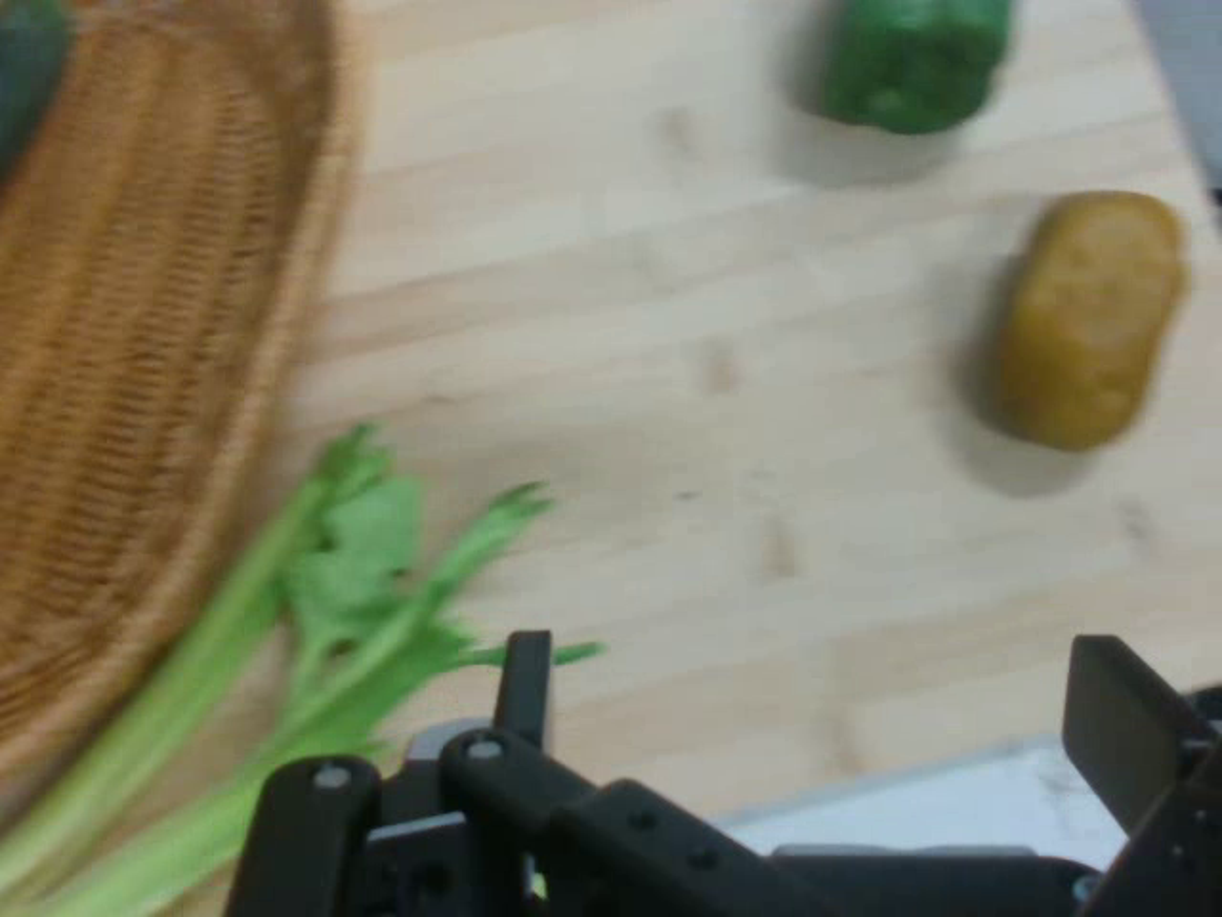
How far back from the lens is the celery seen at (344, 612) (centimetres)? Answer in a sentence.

Looking through the camera, the celery seen at (344, 612) is about 39 cm away.

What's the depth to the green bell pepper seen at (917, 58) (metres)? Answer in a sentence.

The distance between the lens and the green bell pepper seen at (917, 58) is 0.40 m.

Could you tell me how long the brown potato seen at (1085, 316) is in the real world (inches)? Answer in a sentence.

The estimate for the length of the brown potato seen at (1085, 316) is 4 in.

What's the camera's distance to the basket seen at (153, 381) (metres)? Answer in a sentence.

In camera coordinates, the basket seen at (153, 381) has a depth of 0.42 m.

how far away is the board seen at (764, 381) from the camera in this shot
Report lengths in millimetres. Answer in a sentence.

Looking through the camera, the board seen at (764, 381) is about 425 mm away.

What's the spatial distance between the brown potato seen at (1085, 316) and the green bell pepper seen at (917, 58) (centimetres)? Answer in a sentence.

The vector from the brown potato seen at (1085, 316) to the green bell pepper seen at (917, 58) has a length of 11 cm.

